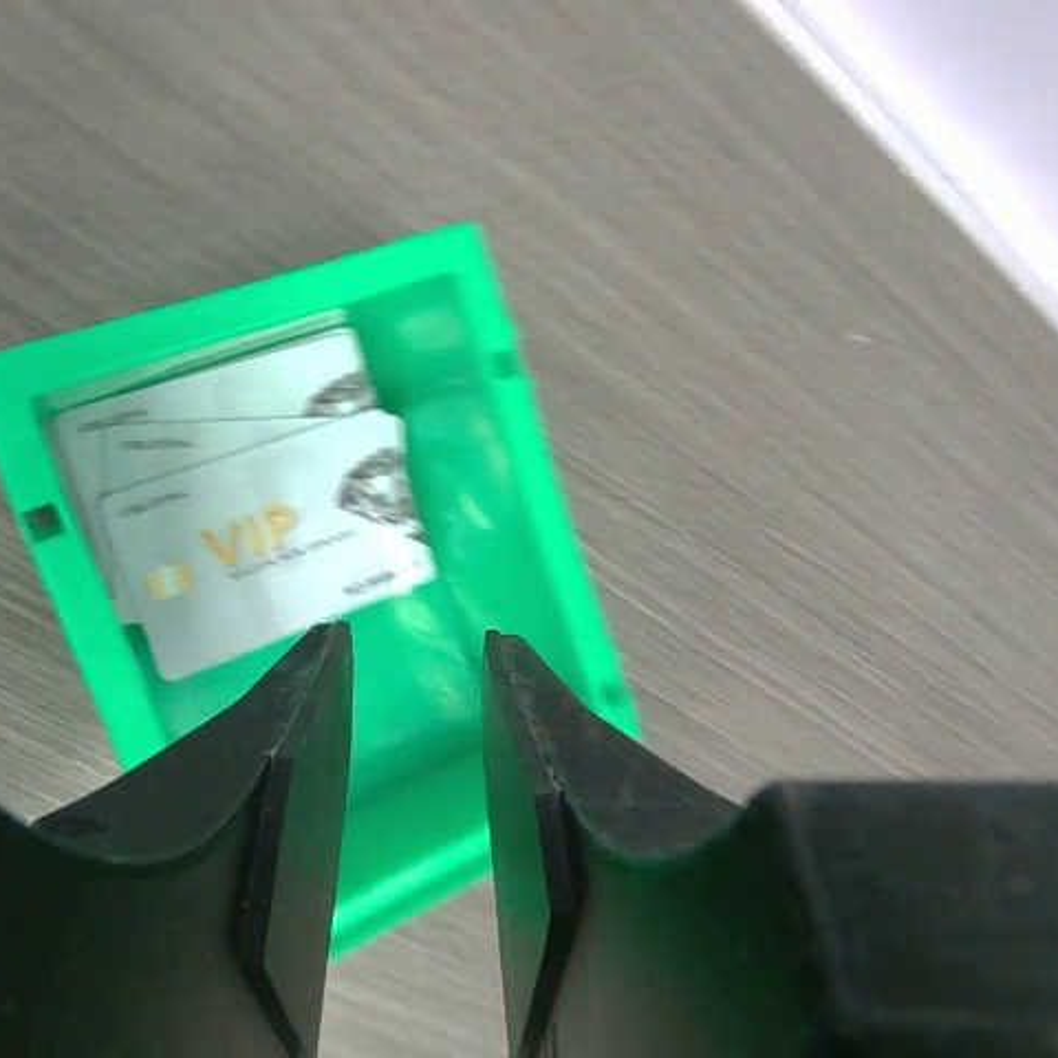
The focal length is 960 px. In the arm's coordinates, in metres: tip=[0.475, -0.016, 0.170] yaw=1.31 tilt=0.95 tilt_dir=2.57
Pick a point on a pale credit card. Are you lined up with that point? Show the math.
Pale credit card: pixel (270, 538)
Spot straight below the gripper: (229, 603)
Error right in the image ≈ 0.012 m
Error up in the image ≈ 0.019 m
Image right, in the arm's axes = (cos(yaw), sin(yaw)) = (cos(1.31), sin(1.31)) = (0.258, 0.966)
Image up, in the arm's axes = (-sin(yaw), cos(yaw)) = (-0.966, 0.258)
Move = error right × image right + error up × image up = 0.012 × (0.258, 0.966) + 0.019 × (-0.966, 0.258) = (-0.015, 0.016) m
New position = tip + move = (0.475, -0.016) + (-0.015, 0.016) = (0.460, 0.000) m
Distance to move = √((-0.015)² + 0.016²) = 0.022 m
Lined up (within 0.02 m)? 0.022 ≥ 0.02, so no
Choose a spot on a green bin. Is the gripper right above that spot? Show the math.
Green bin: pixel (413, 292)
Spot straight below the gripper: (229, 603)
Error right in the image ≈ 0.032 m
Error up in the image ≈ 0.079 m
Image right, in the arm's axes = (cos(yaw), sin(yaw)) = (cos(1.31), sin(1.31)) = (0.258, 0.966)
Image up, in the arm's axes = (-sin(yaw), cos(yaw)) = (-0.966, 0.258)
Move = error right × image right + error up × image up = 0.032 × (0.258, 0.966) + 0.079 × (-0.966, 0.258) = (-0.068, 0.051) m
New position = tip + move = (0.475, -0.016) + (-0.068, 0.051) = (0.407, 0.035) m
Distance to move = √((-0.068)² + 0.051²) = 0.085 m
Lined up (within 0.02 m)? 0.085 ≥ 0.02, so no
